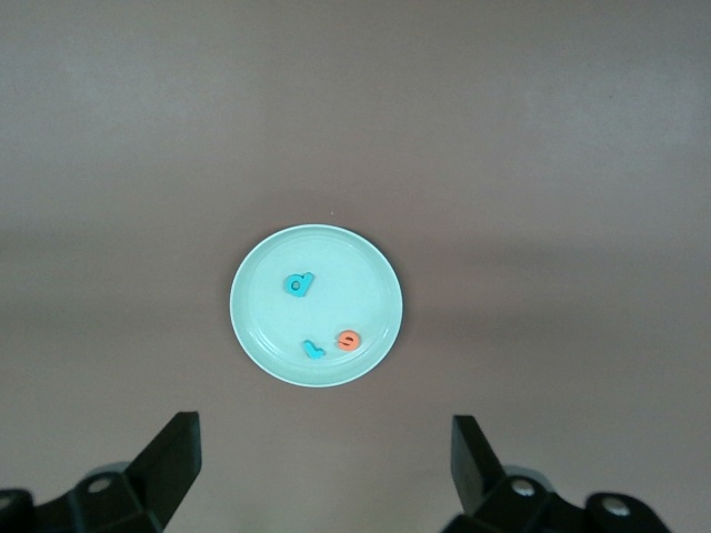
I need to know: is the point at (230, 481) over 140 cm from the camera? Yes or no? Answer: No.
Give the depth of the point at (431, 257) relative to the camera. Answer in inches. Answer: The depth is 20 in.
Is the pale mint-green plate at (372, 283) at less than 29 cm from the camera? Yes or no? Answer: No.
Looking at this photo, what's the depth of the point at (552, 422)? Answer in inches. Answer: Its depth is about 22 in.
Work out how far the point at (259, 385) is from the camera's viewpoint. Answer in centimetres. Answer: The depth is 55 cm.
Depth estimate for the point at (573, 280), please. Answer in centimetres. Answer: The point at (573, 280) sits about 52 cm away.
